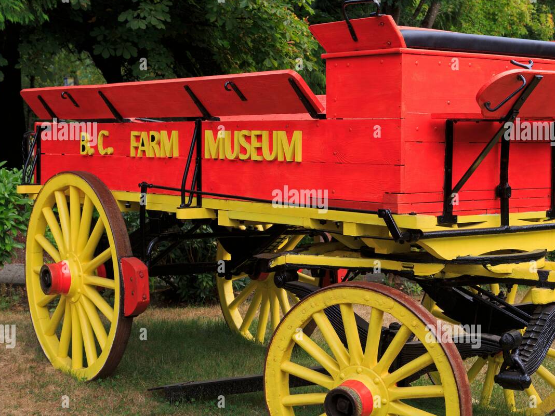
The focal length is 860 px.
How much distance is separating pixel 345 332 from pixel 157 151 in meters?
1.81

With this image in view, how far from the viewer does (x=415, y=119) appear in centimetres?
361

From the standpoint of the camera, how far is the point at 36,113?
250 inches

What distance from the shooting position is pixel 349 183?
12.5 feet

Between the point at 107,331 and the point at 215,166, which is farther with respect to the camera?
the point at 107,331

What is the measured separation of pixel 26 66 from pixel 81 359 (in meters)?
6.95

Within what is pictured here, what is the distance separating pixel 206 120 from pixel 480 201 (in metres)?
1.61

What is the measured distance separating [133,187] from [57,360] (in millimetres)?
1338

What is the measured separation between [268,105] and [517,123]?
120cm

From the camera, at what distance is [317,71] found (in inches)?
448

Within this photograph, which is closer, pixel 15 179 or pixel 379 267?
pixel 379 267

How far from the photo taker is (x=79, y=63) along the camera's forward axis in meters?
24.3

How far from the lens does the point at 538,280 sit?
3950mm

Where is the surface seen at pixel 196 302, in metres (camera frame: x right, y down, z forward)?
(-0.80, 0.94, 8.52)

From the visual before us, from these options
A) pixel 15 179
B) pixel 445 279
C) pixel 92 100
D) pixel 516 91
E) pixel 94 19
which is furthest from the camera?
pixel 94 19

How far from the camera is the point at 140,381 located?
543cm

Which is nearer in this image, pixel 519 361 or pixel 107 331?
pixel 519 361

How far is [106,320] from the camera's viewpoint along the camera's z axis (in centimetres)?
717

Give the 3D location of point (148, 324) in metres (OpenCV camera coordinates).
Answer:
(-1.10, 0.99, 7.27)

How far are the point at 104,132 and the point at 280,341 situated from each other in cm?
220

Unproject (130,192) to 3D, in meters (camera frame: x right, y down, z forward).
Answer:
(-0.90, -0.09, 5.27)

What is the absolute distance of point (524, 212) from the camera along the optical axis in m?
4.11

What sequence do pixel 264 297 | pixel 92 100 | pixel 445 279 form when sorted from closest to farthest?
pixel 445 279 < pixel 92 100 < pixel 264 297
